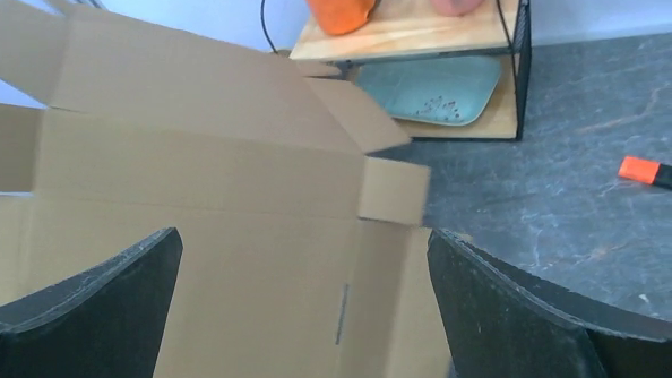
Question: Along the approach direction, how far must the gripper still advance to reach the paper box seen at column 303, row 311?
Answer: 7.8 cm

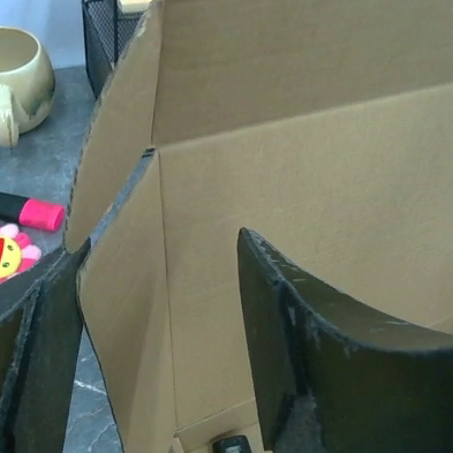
Question: Along the approach direction, how far must the gripper still advance to reach the pink highlighter seen at column 30, row 212?
Answer: 15.6 cm

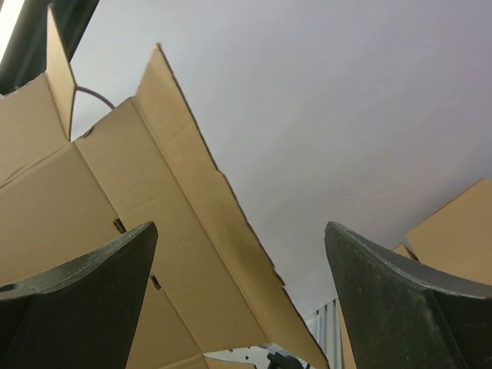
Question: Along the approach direction, how far must the gripper still advance to reach the paper box seen at column 142, row 167?
Answer: 5.5 cm

